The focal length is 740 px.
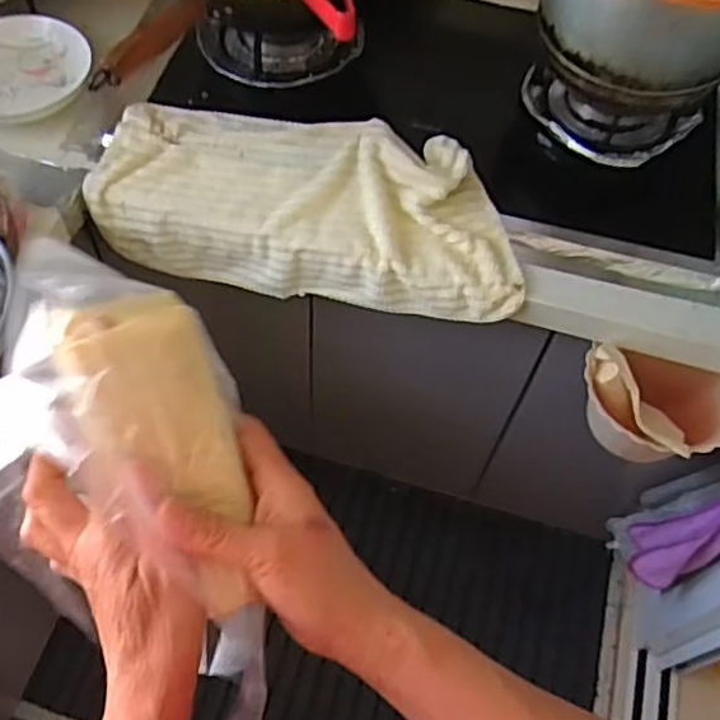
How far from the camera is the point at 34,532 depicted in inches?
14.66

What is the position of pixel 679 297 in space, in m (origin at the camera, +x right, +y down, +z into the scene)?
(0.371, -0.071, 0.892)

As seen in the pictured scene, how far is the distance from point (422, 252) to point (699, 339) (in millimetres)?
336

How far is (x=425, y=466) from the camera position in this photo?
1.378m

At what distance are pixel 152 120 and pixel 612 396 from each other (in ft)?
2.188

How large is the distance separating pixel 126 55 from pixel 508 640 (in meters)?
1.225

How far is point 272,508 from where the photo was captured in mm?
368

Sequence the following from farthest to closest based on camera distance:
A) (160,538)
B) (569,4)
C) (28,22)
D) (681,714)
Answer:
(681,714), (28,22), (569,4), (160,538)

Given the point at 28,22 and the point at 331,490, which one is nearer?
the point at 28,22

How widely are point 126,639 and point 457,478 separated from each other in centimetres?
106.7

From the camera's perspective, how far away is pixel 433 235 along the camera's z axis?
2.889ft

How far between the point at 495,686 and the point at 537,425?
105.8 centimetres

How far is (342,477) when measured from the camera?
5.241ft

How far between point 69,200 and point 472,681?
0.777 meters

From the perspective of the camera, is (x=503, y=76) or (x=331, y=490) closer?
(x=503, y=76)

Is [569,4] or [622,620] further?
[622,620]

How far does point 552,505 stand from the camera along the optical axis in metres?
1.451

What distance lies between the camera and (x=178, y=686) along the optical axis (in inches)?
13.20

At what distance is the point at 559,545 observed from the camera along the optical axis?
1476mm

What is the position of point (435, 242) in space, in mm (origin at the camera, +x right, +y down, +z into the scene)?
(86, -135, 877)

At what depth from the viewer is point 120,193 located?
91.3cm

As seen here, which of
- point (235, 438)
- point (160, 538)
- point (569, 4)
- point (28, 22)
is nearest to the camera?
point (160, 538)

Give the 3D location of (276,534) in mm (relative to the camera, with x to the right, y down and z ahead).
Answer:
(-40, 84, 349)
